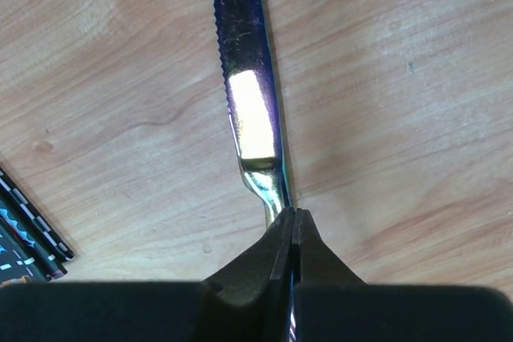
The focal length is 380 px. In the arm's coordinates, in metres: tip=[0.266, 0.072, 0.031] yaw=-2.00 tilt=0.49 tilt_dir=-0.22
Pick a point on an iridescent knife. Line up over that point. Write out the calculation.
Iridescent knife: pixel (238, 3)
Where the gripper would land: (301, 200)
Offset right in the picture ~ -0.021 m
Offset up in the picture ~ 0.079 m
Picture right, in the arm's axes = (cos(yaw), sin(yaw)) = (cos(-2.00), sin(-2.00)) = (-0.416, -0.909)
Picture up, in the arm's axes = (-sin(yaw), cos(yaw)) = (0.909, -0.416)
Move = offset right * picture right + offset up * picture up = -0.021 * (-0.416, -0.909) + 0.079 * (0.909, -0.416) = (0.081, -0.014) m
Target = tip + move = (0.266, 0.072) + (0.081, -0.014) = (0.347, 0.058) m
Distance to move = sqrt(0.081**2 + (-0.014)**2) = 0.082 m
Lined up to begin with (within 0.02 m)? 0.082 >= 0.02, so no
